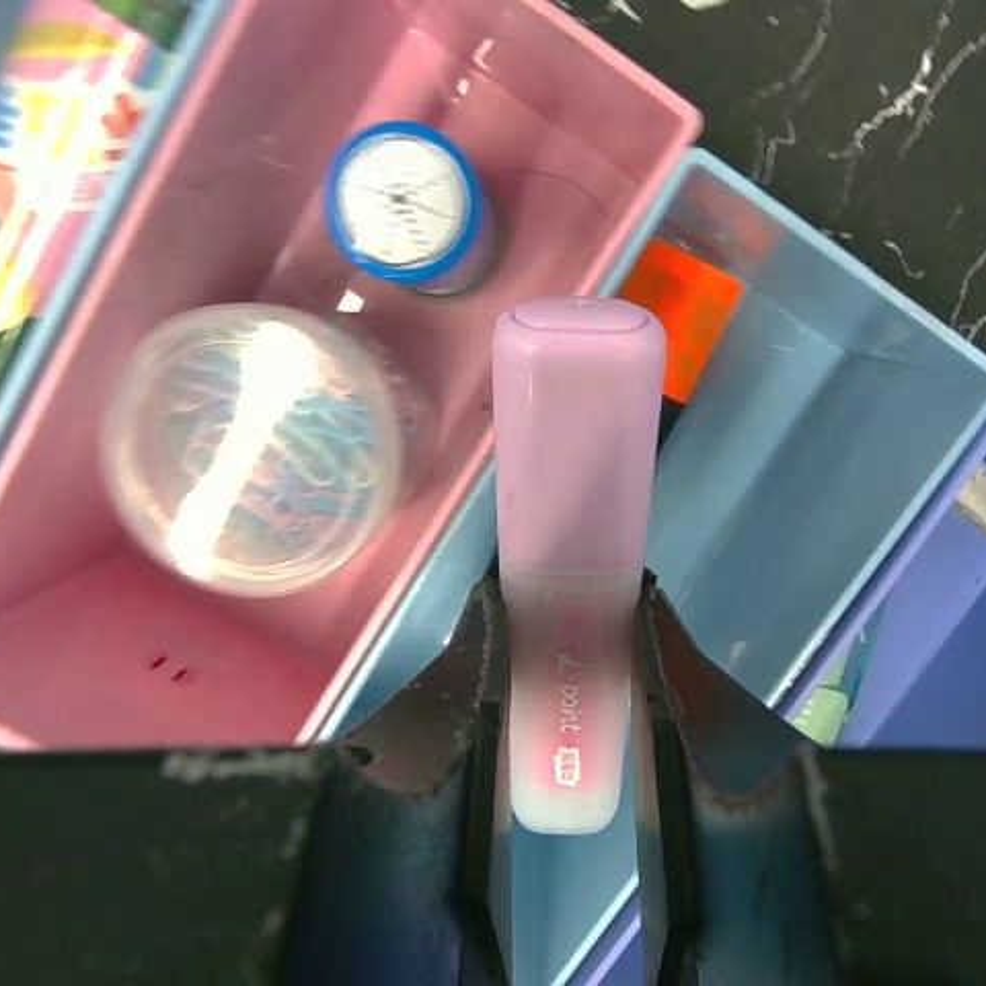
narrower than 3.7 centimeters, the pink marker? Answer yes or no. yes
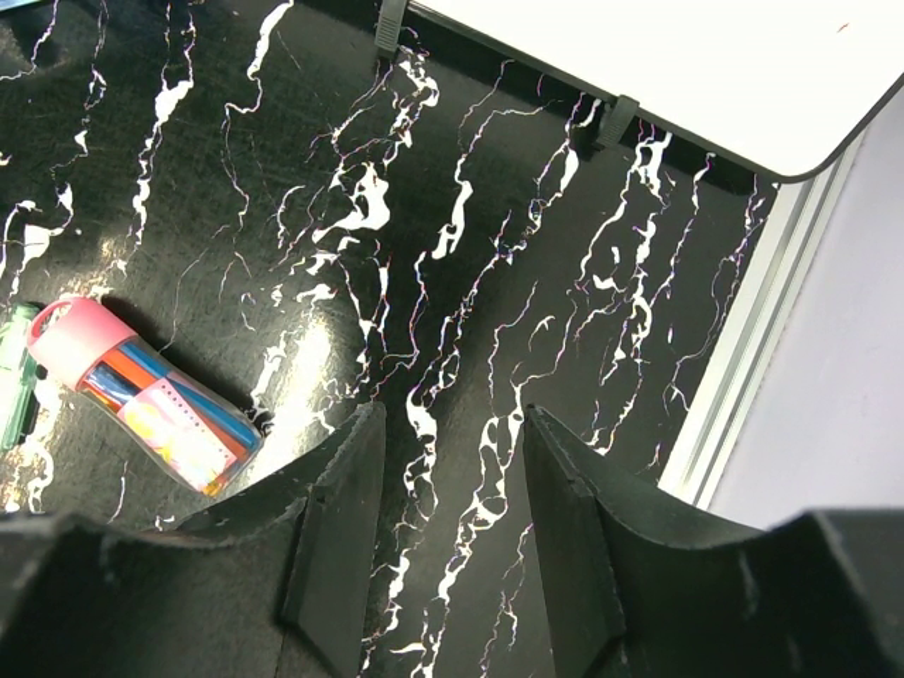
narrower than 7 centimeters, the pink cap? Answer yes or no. yes
